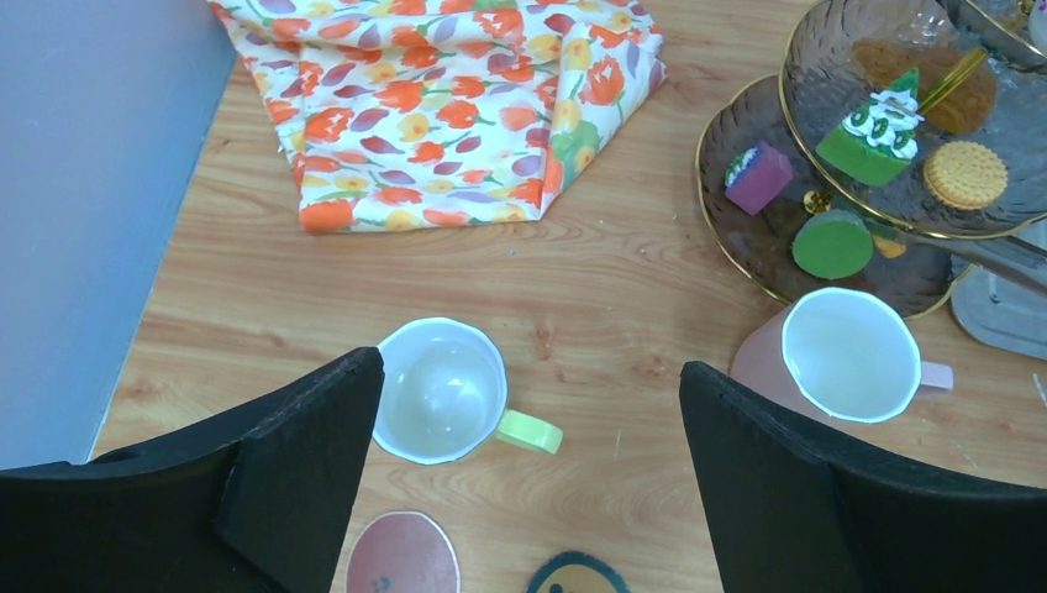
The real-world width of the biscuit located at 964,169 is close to 1.8 in.
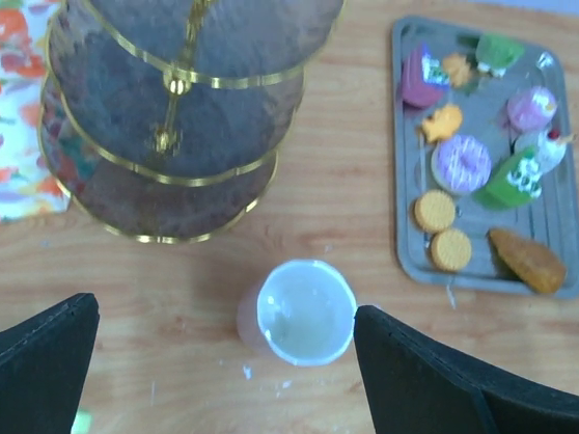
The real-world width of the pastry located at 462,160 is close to 2.7 in.
